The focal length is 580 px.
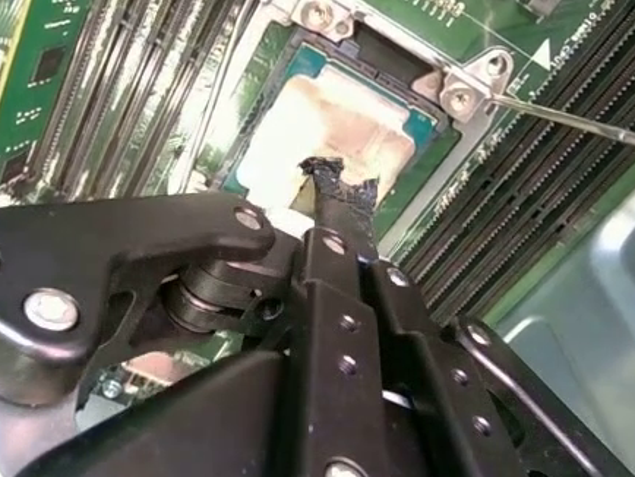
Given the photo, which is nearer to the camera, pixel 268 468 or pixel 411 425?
pixel 268 468

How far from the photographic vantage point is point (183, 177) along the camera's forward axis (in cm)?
18.2

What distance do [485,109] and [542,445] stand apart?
0.329ft

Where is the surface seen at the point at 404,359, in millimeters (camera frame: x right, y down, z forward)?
(15, 21, 102)

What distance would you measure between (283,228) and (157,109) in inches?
2.36

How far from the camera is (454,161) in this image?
18.1 cm

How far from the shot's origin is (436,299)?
0.682 ft

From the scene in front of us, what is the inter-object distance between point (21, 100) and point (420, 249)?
0.422 feet

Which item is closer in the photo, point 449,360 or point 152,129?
point 449,360

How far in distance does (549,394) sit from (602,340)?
72 mm

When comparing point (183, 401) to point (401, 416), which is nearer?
point (183, 401)

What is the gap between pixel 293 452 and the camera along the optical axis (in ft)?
0.208

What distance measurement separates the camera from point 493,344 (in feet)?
0.397

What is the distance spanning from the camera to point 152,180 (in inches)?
7.19

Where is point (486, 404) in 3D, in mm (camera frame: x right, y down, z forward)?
(27, 26, 93)

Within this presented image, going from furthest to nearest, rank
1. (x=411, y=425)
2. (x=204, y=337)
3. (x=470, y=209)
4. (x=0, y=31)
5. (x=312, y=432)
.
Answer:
1. (x=470, y=209)
2. (x=0, y=31)
3. (x=204, y=337)
4. (x=411, y=425)
5. (x=312, y=432)

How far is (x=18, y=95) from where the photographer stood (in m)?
0.143

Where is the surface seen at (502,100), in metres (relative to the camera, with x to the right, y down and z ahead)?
(0.050, -0.038, 0.162)

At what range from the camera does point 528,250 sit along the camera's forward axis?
0.198 metres

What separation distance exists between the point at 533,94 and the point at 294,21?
0.072 m

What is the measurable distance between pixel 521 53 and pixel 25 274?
0.144 meters

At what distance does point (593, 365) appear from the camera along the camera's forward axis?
174mm

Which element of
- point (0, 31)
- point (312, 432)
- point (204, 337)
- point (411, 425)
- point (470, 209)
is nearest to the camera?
point (312, 432)
